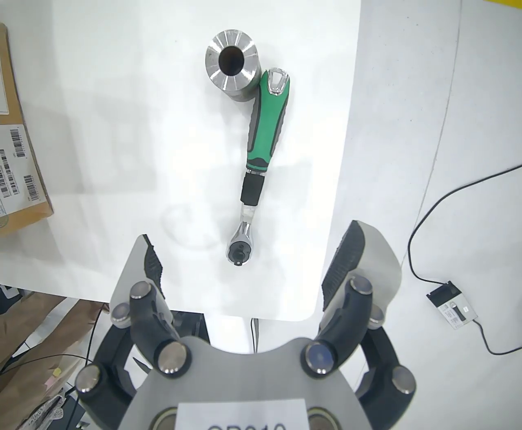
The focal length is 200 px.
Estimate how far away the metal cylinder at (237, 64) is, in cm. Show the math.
Real size ≈ 3.8 cm
Endpoints: (206, 71), (258, 61)
Apparent size = √((258 - 206)² + (71 - 61)²) = 53 px
Distance from the camera = focal length × real size / apparent size = 200 × 3.8 / 53 = 14.3 cm
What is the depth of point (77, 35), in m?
0.17
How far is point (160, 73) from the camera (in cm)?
18.4
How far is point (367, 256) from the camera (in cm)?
8.0
